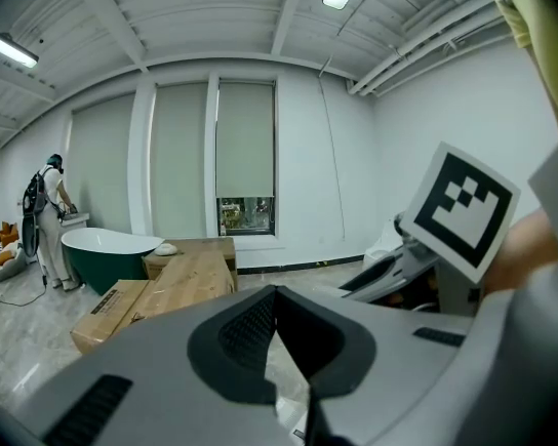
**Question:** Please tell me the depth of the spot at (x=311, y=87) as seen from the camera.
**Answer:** 1.58 m

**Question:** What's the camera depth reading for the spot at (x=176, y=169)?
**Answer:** 1.56 m

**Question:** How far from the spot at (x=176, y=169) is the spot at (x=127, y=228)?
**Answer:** 1.03 m

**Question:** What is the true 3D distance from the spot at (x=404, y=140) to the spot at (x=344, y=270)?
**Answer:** 1.88 m

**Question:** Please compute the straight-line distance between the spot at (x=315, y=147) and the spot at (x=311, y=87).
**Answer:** 0.84 m

